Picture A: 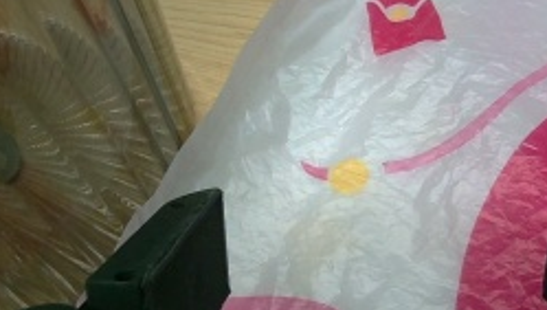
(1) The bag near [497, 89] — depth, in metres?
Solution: 0.145
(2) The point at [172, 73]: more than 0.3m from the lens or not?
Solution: No.
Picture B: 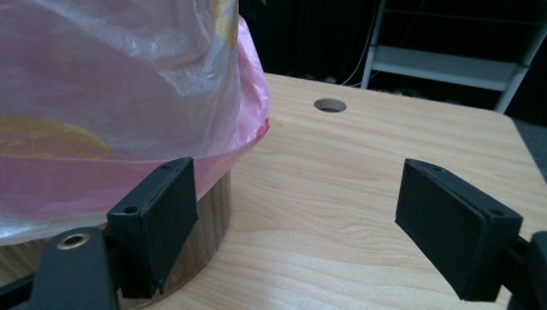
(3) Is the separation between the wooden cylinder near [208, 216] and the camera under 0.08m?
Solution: No.
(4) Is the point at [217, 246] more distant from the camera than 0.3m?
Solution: No.
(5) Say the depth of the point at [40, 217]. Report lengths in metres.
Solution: 0.108
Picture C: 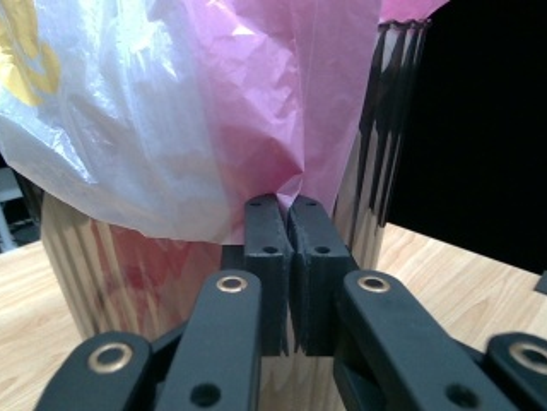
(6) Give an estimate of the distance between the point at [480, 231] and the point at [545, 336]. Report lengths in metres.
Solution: 0.670
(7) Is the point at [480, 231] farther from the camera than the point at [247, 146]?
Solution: Yes.
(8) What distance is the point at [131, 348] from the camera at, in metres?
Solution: 0.056
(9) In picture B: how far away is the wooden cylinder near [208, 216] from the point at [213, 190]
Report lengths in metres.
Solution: 0.019
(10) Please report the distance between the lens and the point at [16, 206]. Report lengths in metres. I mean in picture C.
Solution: 1.766
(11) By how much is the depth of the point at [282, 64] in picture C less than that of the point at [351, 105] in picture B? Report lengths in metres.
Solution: 0.332
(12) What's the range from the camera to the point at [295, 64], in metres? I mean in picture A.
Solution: 0.176
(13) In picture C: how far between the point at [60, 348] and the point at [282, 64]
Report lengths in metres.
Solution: 0.340
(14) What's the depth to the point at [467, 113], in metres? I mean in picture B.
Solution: 0.414
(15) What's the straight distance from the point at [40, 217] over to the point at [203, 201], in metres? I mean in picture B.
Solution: 0.085
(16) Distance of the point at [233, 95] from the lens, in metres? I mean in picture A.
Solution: 0.177
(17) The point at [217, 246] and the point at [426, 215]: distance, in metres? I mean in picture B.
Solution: 0.170
